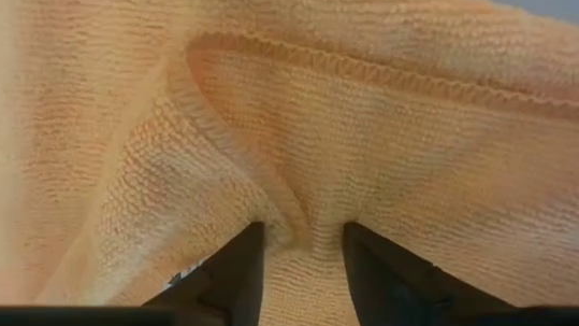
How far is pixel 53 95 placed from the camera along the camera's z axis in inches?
3.86

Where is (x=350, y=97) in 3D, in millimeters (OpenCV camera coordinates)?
(16, -17, 95)

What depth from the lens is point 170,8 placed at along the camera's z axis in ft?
0.29

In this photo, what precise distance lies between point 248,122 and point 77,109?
5.1cm

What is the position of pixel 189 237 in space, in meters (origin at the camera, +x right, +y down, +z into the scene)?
(-0.032, 0.024, 0.110)

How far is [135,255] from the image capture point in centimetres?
11.2

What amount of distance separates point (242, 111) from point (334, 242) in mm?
50

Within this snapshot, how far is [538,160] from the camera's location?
101 millimetres

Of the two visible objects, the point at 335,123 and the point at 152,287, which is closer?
the point at 335,123

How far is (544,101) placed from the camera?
0.09 meters

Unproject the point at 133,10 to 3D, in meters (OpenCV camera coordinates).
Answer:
(-0.041, -0.040, 0.090)

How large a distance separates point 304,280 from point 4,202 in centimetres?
10.6

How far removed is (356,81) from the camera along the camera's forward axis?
0.09m

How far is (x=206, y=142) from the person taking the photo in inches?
3.78

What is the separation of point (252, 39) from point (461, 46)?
0.05 metres

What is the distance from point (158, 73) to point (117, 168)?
1.22 inches

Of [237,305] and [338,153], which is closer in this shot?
[237,305]

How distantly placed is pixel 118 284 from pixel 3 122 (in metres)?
0.06

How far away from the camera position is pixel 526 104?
0.310ft

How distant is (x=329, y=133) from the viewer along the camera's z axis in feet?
0.32

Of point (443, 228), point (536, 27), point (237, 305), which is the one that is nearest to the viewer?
point (237, 305)

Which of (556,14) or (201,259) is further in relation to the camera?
(201,259)

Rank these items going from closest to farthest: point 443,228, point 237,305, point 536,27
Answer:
point 237,305 → point 536,27 → point 443,228
